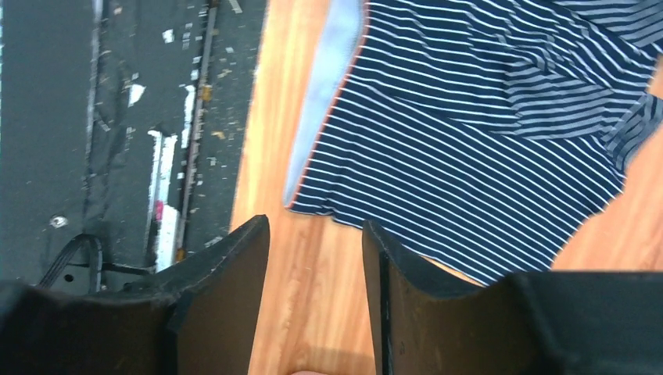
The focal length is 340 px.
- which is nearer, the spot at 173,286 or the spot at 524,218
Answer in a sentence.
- Pretty sure it's the spot at 173,286.
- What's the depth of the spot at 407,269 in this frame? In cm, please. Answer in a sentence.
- The depth is 8.7 centimeters.
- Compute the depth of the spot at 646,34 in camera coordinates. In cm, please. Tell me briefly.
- Approximately 24.4 centimeters.
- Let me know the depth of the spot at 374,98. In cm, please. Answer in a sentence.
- That's 23.6 centimeters.
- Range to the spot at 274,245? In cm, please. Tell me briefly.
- Around 25.6 centimeters.
